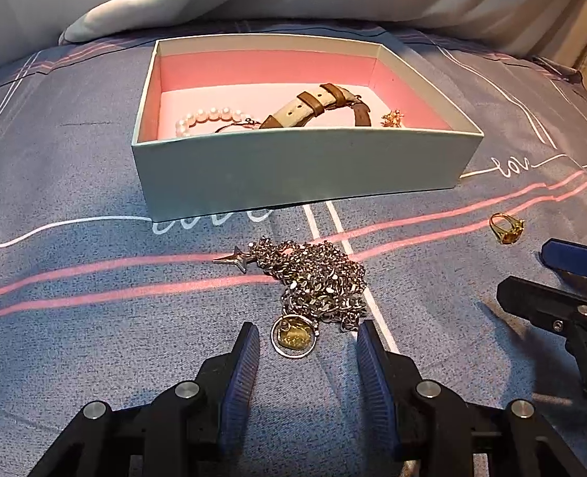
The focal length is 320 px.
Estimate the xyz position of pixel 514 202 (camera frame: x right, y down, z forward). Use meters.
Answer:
(0.162, -0.028, 0.197)

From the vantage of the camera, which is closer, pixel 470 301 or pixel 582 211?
pixel 470 301

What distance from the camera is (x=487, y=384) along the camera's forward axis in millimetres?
115

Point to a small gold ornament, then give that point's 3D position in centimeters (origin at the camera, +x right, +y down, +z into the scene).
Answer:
(394,119), at (8.1, -9.7, 24.2)

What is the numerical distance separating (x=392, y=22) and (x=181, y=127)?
41.8cm

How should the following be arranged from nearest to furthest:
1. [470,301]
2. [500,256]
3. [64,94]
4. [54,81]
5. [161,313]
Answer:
[161,313], [470,301], [500,256], [64,94], [54,81]

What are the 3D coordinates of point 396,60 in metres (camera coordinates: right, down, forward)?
(0.086, -0.153, 0.236)

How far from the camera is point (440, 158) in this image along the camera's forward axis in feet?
0.576

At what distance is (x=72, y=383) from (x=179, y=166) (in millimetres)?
102

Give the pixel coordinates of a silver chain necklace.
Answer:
(320, 279)

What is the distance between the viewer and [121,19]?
0.273 metres

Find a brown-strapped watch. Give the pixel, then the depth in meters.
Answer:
(310,106), 0.145 meters

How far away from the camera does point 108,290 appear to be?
0.409 ft

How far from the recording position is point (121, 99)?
0.730ft

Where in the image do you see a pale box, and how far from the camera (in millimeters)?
[305, 164], 154 millimeters

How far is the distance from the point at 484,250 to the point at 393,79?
168 mm

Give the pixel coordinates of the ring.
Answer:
(507, 228)

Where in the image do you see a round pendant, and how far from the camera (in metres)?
[292, 338], 0.127 metres

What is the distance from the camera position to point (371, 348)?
0.099 meters

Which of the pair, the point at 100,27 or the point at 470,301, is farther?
the point at 100,27

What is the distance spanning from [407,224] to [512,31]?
66.4 cm

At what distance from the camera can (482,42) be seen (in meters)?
0.491

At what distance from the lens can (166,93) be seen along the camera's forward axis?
233mm
